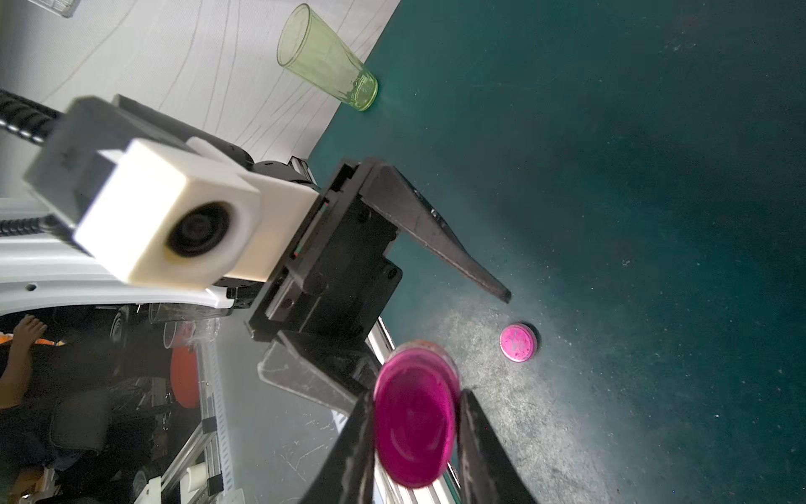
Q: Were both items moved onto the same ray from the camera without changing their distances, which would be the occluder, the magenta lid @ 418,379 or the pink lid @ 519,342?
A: the magenta lid
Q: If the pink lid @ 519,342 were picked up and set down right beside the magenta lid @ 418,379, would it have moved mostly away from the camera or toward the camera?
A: toward the camera
